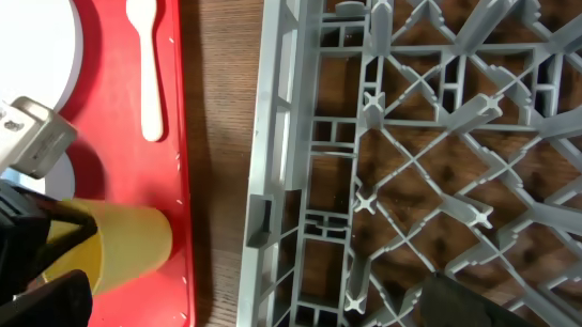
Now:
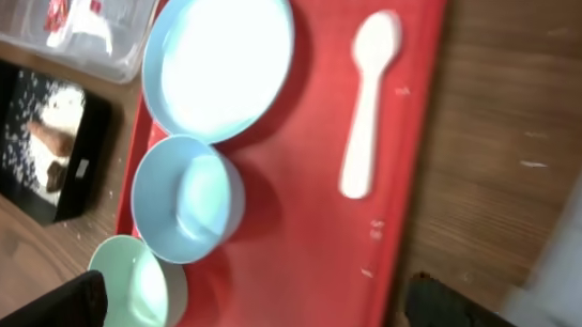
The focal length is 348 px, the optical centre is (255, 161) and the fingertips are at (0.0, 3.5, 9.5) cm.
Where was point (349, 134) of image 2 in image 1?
[140, 86]
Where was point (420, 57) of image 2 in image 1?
[175, 8]
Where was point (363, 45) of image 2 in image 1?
[132, 6]
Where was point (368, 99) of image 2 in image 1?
[147, 53]
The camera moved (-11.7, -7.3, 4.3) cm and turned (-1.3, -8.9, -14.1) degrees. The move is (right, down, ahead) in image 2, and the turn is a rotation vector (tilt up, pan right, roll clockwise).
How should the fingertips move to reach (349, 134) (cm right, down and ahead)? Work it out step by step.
In image 1: (140, 86)
Lens distortion: small
Without the rotation = (140, 86) rotated by (1.3, 8.9, 14.1) degrees = (218, 62)
Shift in x = 218 - 349 = -131 px
Pixels from centre = 218 - 255 = -37 px
Depth = (focal length × move right - pixels from centre × move ahead) / shift = (348 × (-11.7) - (-37) × 4.3) / (-131) = (-4071.6 - (-159.1)) / (-131) = -3912.5 / (-131) = 29.9 cm
Right of the camera = (x - centre x) × depth / focal length = (349 - 255) × 29.9 / 348 = 8.1 cm
Down from the camera = (y - centre y) × depth / focal length = (134 - 161) × 29.9 / 348 = -2.3 cm
From the fingertips = (right, down, depth) - fingertips = (8.1, -2.3, 29.9) - (0.0, 3.5, 9.5) = (8.1, -5.8, 20.4) cm
Would closing now pinch that exact spot? no
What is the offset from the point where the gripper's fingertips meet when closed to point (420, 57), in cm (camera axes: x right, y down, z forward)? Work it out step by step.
In image 1: (175, 8)
Lens distortion: small
Without the rotation = (175, 8) rotated by (1.3, 8.9, 14.1) degrees = (269, -7)
Shift in x = 269 - 420 = -151 px
Pixels from centre = 269 - 255 = 14 px
Depth = (focal length × move right - pixels from centre × move ahead) / shift = (348 × (-11.7) - 14 × 4.3) / (-151) = (-4071.6 - 60.2) / (-151) = -4131.8 / (-151) = 27.4 cm
Right of the camera ≈ 13.1 cm
Down from the camera ≈ -8.3 cm
From the fingertips = (right, down, depth) - fingertips = (13.1, -8.3, 27.4) - (0.0, 3.5, 9.5) = (13.1, -11.8, 17.9) cm
Would closing now pinch that exact spot? no
